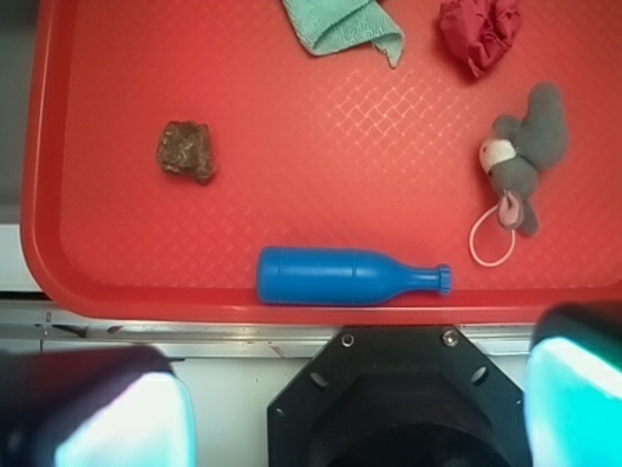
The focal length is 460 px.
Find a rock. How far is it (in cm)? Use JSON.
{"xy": [187, 153], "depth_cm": 26.0}
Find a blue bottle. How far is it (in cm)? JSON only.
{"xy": [351, 275], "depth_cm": 25.9}
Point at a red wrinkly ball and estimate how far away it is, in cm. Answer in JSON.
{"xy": [481, 29], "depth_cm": 27.0}
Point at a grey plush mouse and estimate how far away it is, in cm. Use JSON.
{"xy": [525, 158], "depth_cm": 26.1}
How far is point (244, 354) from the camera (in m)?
0.276
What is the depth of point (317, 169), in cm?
29.0
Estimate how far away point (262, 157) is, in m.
0.290
